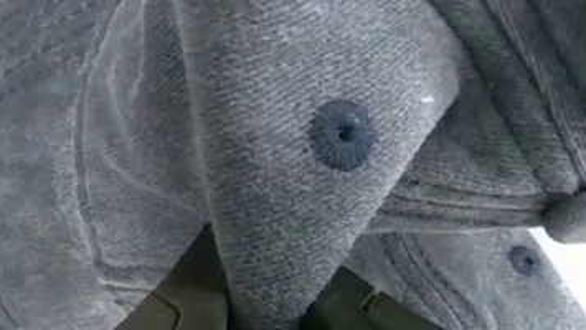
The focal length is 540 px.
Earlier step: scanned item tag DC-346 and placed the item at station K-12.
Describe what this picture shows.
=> A close-up of grey woven fabric with stitched seams and round stitched eyelets, with part of it bunched up between two dark gripper fingers at the bottom.
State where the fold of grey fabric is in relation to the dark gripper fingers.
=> The fold of grey fabric is between the two dark gripper fingers.
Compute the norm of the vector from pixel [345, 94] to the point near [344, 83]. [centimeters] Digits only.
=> 0.2
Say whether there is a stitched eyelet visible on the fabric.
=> Yes, there is.
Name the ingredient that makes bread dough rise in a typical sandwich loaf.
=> Yeast.
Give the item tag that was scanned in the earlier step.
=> The scanned item tag was DC-346.
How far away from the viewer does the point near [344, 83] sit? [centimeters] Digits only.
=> 8.8
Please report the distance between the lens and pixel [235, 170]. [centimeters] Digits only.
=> 8.7
